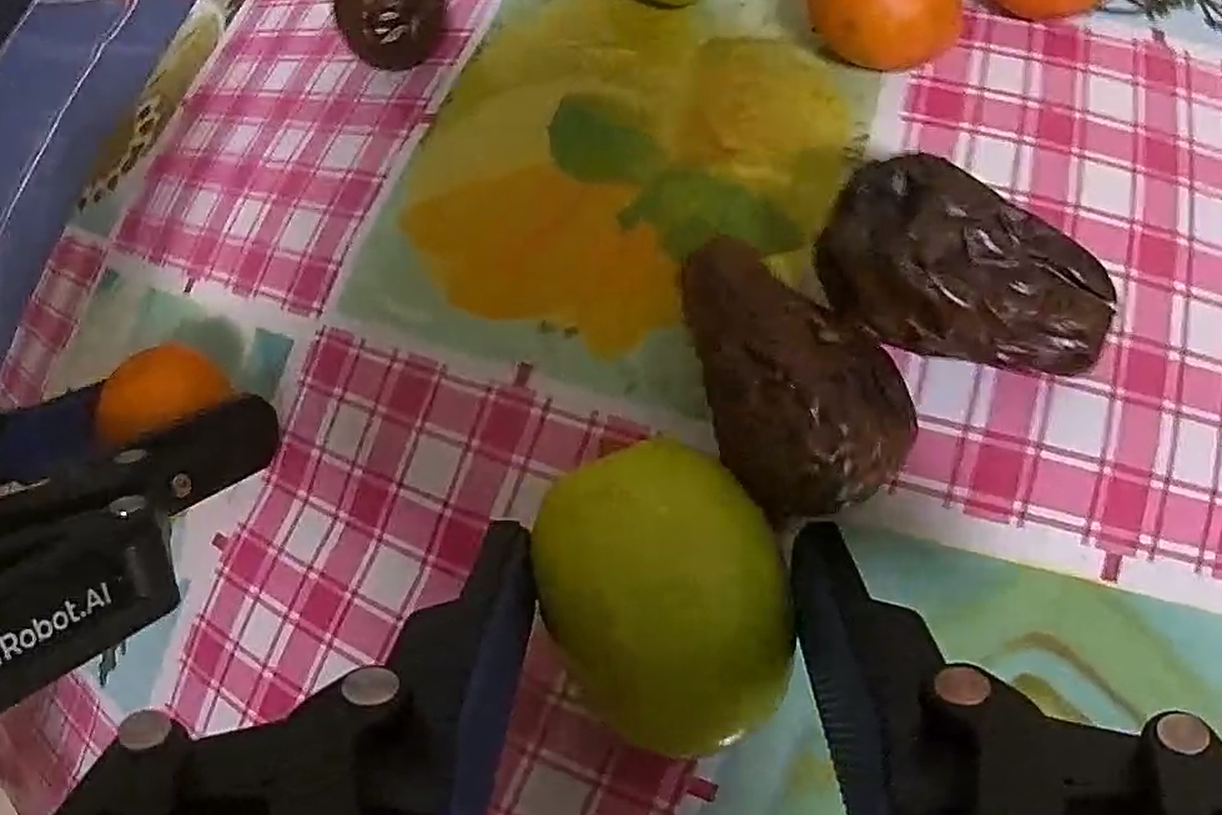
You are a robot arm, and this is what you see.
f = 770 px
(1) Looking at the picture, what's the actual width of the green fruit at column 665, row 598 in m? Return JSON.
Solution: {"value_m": 0.037}
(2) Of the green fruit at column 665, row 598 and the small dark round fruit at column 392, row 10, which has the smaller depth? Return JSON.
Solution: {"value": "green fruit"}
